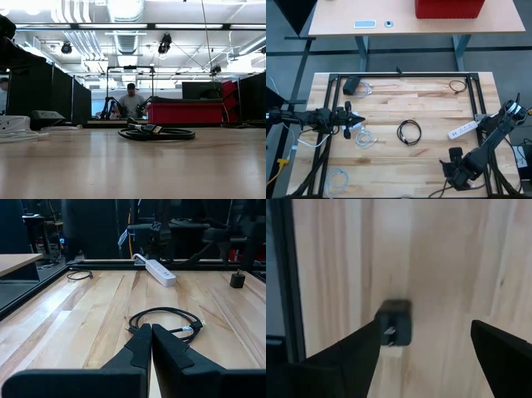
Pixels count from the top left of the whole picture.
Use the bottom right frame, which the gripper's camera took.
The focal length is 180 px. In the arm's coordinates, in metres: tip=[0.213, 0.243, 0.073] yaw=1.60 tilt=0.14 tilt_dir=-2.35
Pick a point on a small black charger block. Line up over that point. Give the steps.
Small black charger block: at (394, 330)
Spot straight below the gripper: (431, 296)
Error right in the image ~ -0.031 m
Error up in the image ~ -0.019 m
Image right, in the arm's axes = (cos(yaw), sin(yaw)) = (cos(1.60), sin(1.60)) = (-0.029, 1.000)
Image up, in the arm's axes = (-sin(yaw), cos(yaw)) = (-1.000, -0.029)
Move = error right * image right + error up * image up = -0.031 * (-0.029, 1.000) + (-0.019) * (-1.000, -0.029) = (0.020, -0.030) m
Goal = tip + move = (0.213, 0.243) + (0.020, -0.030) = (0.233, 0.213) m
Length of the move = sqrt(0.020**2 + (-0.030)**2) = 0.036 m
Lined up before the move (within 0.02 m)? 0.036 >= 0.02, so no
